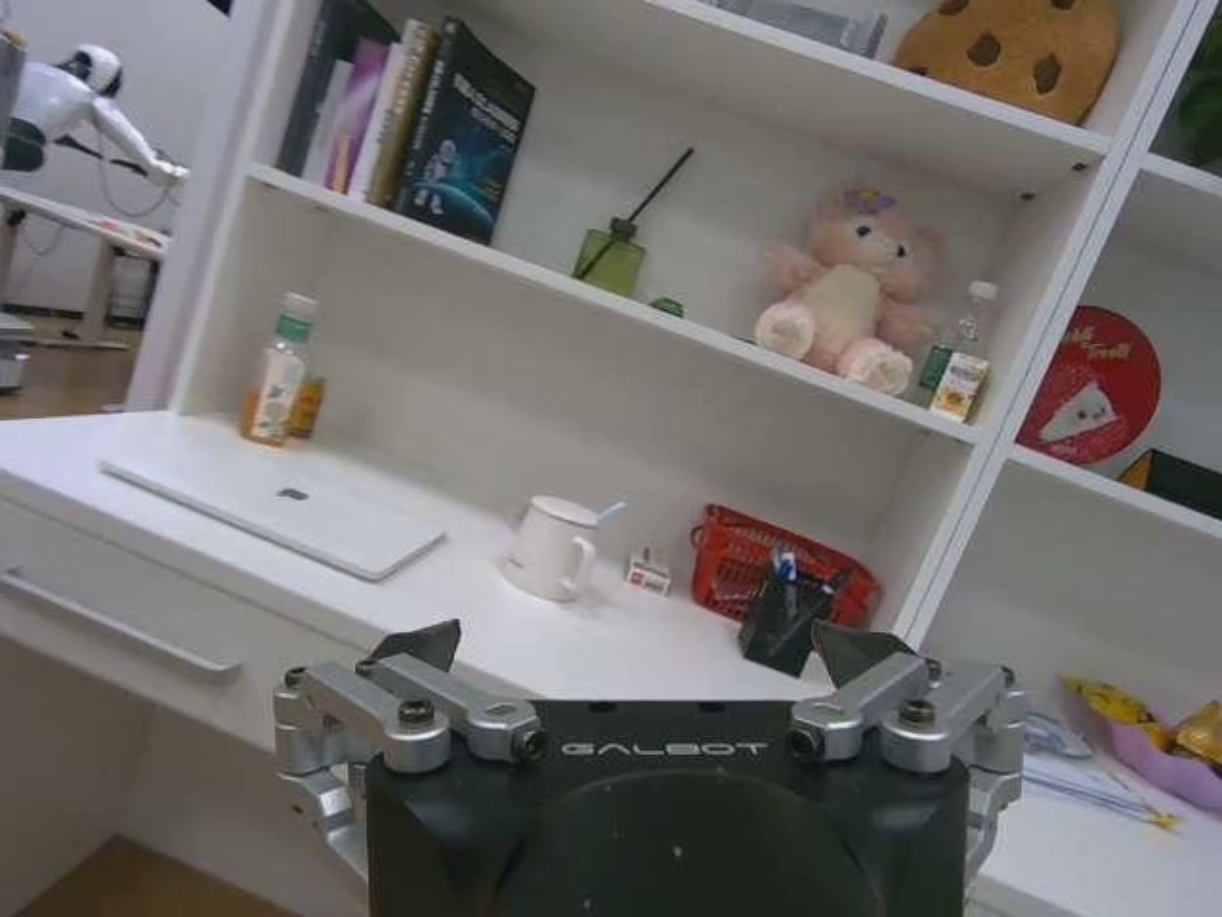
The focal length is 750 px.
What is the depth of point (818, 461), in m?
1.098
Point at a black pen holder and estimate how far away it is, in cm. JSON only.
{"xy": [783, 618], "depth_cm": 84.2}
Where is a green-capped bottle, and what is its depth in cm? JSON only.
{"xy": [283, 373], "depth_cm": 95.3}
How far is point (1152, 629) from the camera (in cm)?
107.1
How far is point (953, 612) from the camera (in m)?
1.099
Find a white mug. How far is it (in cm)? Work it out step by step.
Location: (552, 547)
Edges: (535, 595), (575, 504)
Apparent size = √((575 - 535)² + (595 - 504)²) = 99 px
Actual size ≈ 10.7 cm
Depth = focal length × actual size / apparent size = 750 × 10.7 / 99 = 81.1 cm
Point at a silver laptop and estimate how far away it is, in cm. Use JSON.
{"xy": [279, 511], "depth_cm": 74.4}
